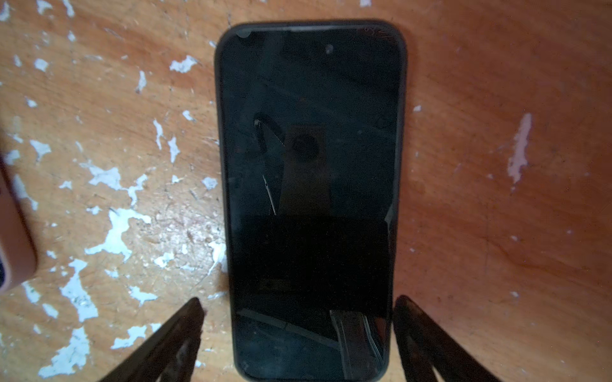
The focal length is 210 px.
Input: Which gripper-frame move puts the fingers right at the phone seen at (311, 81)?
Output: Right 0.4 centimetres / up 8.4 centimetres / forward 3.5 centimetres
